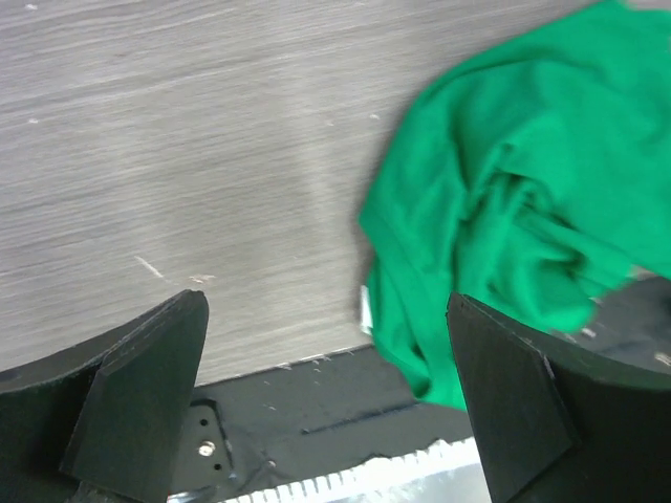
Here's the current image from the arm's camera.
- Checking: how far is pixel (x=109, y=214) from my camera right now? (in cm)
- about 29.4 cm
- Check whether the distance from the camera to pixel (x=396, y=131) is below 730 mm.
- yes
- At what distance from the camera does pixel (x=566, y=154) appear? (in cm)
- about 28.8 cm
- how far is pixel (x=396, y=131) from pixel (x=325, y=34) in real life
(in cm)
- about 8.5 cm
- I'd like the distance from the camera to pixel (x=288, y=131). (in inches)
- about 11.7 in
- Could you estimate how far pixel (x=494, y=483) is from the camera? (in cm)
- about 10.9 cm
